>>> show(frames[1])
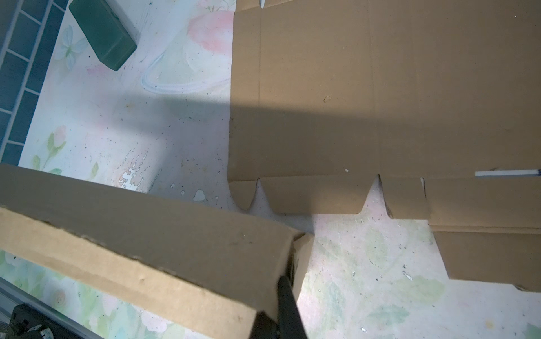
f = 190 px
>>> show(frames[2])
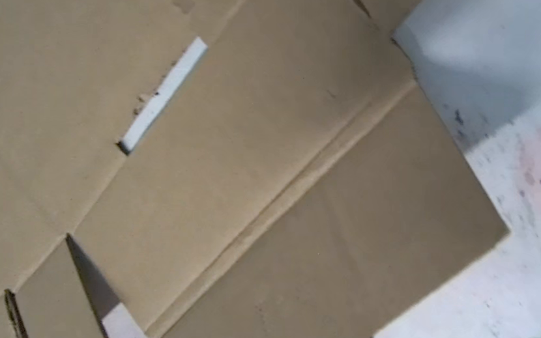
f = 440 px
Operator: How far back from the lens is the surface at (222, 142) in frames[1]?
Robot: Looks like 0.307 metres.
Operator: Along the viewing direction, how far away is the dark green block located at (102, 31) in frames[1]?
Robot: Maybe 0.376 metres.
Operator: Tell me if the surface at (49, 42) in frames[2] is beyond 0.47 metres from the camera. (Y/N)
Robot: N
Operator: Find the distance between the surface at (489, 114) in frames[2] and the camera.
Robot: That's 0.116 metres.
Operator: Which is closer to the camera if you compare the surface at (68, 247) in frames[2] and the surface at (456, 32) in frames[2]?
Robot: Pretty sure it's the surface at (456, 32) in frames[2].
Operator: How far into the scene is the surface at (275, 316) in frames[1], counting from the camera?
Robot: Somewhere near 0.071 metres.
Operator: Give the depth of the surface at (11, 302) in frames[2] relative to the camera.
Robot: Approximately 0.253 metres.
